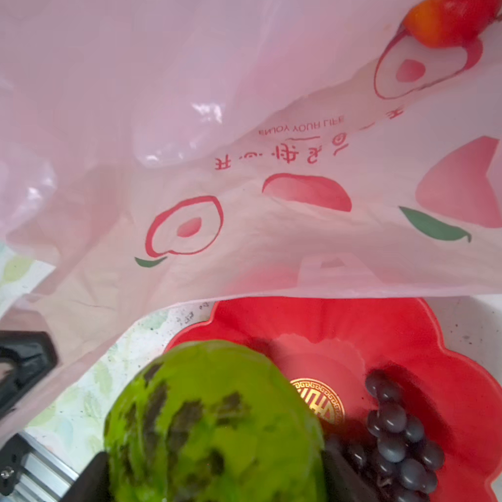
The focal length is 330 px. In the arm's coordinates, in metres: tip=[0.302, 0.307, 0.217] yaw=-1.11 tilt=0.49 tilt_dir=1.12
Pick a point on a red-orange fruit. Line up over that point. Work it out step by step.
Red-orange fruit: at (453, 10)
Going straight down, the gripper lands at: (212, 470)
Gap right in the image ≈ 0.111 m
Gap up in the image ≈ 0.210 m
Image right, in the arm's axes = (cos(yaw), sin(yaw)) = (cos(-1.11), sin(-1.11)) = (0.445, -0.896)
Image up, in the arm's axes = (-sin(yaw), cos(yaw)) = (0.896, 0.445)
Move = gap right · image right + gap up · image up = 0.111 · (0.445, -0.896) + 0.210 · (0.896, 0.445) = (0.238, -0.006) m
Goal = tip + move = (0.302, 0.307) + (0.238, -0.006) = (0.540, 0.301) m
Distance to move = √(0.238² + (-0.006)²) = 0.238 m
Already lined up (within 0.02 m)? 0.238 ≥ 0.02, so no
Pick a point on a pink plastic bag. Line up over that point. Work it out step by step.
Pink plastic bag: at (264, 172)
Going straight down, the gripper lands at: (212, 470)
Gap right in the image ≈ -0.019 m (as if seen from straight overhead; perspective puts the point's pixel right of the landing spot)
Gap up in the image ≈ 0.121 m
Image right, in the arm's axes = (cos(yaw), sin(yaw)) = (cos(-1.11), sin(-1.11)) = (0.445, -0.896)
Image up, in the arm's axes = (-sin(yaw), cos(yaw)) = (0.896, 0.445)
Move = gap right · image right + gap up · image up = -0.019 · (0.445, -0.896) + 0.121 · (0.896, 0.445) = (0.100, 0.071) m
Goal = tip + move = (0.302, 0.307) + (0.100, 0.071) = (0.402, 0.378) m
Distance to move = √(0.100² + 0.071²) = 0.123 m
Already lined up (within 0.02 m)? 0.123 ≥ 0.02, so no
